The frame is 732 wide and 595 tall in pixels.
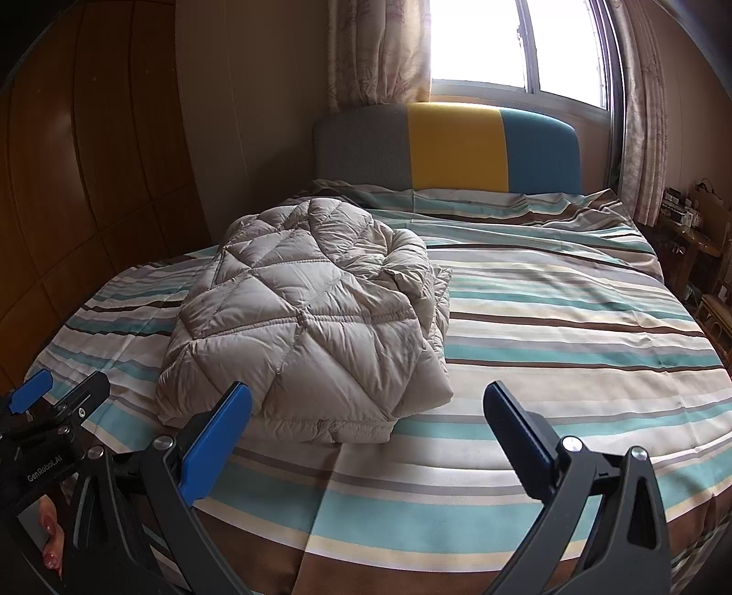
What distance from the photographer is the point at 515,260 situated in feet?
1.50

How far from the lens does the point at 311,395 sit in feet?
0.60

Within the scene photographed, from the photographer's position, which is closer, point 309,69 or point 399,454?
point 399,454

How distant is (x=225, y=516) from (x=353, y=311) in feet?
0.69

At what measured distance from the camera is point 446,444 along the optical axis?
21.9 cm

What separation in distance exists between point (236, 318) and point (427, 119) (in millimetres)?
1023

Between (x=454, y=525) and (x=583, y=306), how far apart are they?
0.38m

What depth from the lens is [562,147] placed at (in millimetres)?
804

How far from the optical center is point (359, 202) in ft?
3.13

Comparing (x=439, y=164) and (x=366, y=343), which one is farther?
(x=439, y=164)

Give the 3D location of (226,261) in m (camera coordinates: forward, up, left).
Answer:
(0.294, 0.052, 0.160)

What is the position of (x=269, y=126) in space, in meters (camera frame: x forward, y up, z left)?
(1.196, 0.941, 0.506)

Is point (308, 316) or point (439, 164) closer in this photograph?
point (308, 316)

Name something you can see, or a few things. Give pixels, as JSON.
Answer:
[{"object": "cluttered wooden side table", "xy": [689, 233]}]

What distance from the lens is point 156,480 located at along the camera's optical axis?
1.85 inches

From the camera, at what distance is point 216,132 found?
1.23 metres

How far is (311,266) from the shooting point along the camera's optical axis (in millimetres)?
257

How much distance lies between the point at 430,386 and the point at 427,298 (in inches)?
2.97
